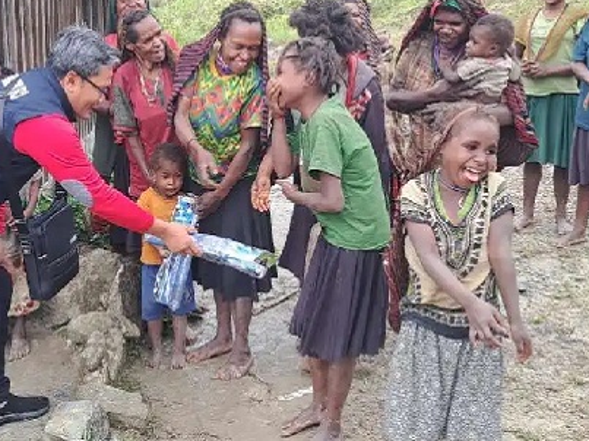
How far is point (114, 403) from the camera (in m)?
3.964
